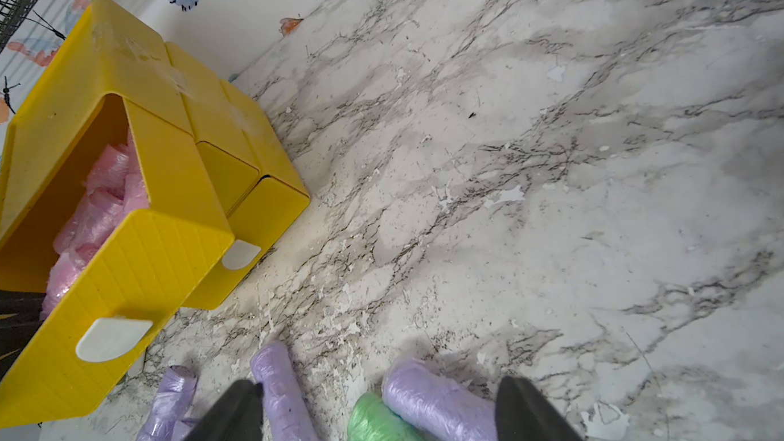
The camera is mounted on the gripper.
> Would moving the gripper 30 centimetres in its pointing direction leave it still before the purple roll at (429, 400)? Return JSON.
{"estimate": false}
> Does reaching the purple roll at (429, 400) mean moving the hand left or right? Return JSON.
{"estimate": "right"}
